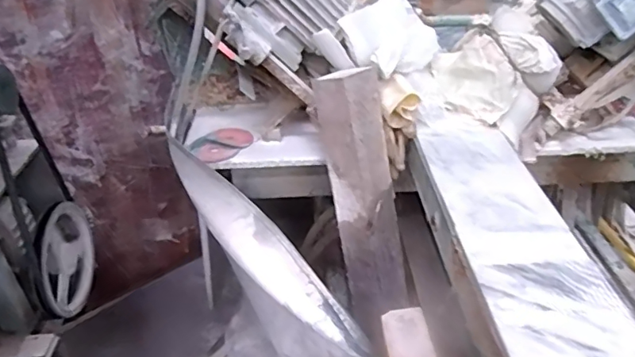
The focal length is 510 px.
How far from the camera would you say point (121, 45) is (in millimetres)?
1192

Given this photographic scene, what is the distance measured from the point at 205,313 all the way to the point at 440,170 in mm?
1036

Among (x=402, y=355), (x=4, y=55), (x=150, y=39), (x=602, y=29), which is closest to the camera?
(x=402, y=355)

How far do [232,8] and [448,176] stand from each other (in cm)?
45.9

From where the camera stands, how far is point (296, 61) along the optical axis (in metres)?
0.92

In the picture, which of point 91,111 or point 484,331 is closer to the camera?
point 484,331

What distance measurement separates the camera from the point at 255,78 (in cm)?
110.2

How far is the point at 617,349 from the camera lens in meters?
0.52

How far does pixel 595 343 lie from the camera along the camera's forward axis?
52.4 cm

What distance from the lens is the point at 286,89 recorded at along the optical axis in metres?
0.95

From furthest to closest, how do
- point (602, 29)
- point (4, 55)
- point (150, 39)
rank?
point (150, 39)
point (4, 55)
point (602, 29)

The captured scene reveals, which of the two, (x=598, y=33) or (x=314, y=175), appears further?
(x=314, y=175)

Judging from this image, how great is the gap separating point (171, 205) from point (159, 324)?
37.1cm

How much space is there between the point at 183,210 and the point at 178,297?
0.918 feet

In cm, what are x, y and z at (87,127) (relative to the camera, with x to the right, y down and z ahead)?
(-55.7, -12.4, 123.9)

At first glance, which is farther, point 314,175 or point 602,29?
point 314,175

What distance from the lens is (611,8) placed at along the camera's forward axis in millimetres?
828

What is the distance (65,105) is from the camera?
3.861 feet

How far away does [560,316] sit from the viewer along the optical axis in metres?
0.55

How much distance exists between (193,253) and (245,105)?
0.75m

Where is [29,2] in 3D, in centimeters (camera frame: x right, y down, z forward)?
(-57.0, -34.8, 101.2)

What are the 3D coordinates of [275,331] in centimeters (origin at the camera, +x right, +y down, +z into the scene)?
(-7.9, 29.0, 97.0)

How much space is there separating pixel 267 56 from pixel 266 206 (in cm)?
101.5
